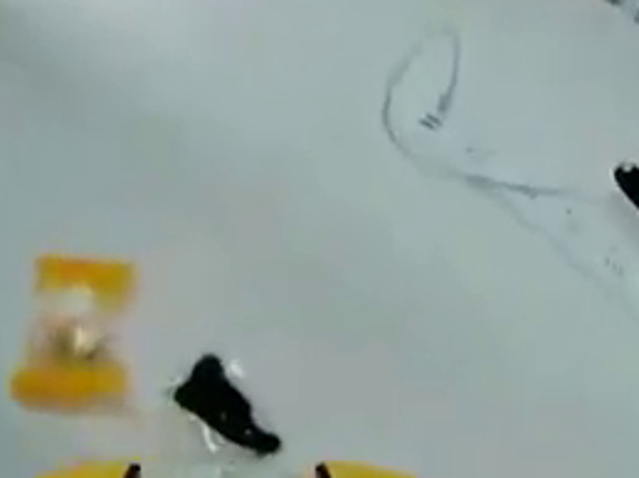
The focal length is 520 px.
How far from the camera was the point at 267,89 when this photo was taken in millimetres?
357

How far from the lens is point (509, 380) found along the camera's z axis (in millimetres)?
255

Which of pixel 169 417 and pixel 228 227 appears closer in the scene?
pixel 169 417

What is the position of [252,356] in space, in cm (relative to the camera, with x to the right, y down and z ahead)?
(-3.0, 5.4, 23.6)

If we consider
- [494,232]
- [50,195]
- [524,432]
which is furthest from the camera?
[494,232]

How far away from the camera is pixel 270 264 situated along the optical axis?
0.269 m

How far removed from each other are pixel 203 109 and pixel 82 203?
0.355ft

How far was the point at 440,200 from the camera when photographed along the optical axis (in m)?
0.324

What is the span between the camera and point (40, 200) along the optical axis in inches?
10.31

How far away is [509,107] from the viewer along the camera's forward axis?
41.0 centimetres

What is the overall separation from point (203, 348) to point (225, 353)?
0.011 meters

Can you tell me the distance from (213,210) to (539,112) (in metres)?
0.300

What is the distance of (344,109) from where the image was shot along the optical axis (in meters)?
0.360

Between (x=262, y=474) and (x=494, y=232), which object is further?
(x=494, y=232)

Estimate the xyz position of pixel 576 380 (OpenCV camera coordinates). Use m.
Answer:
(0.147, 0.079, 0.262)

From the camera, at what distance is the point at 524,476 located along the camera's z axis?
0.734 ft

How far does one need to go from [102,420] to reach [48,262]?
84mm

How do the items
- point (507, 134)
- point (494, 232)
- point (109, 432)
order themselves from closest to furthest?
1. point (109, 432)
2. point (494, 232)
3. point (507, 134)

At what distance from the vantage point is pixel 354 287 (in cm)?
27.1

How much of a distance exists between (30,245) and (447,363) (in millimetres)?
224

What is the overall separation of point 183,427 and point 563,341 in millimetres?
212

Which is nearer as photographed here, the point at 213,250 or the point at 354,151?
the point at 213,250

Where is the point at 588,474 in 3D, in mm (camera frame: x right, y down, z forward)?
(146, 122, 229)
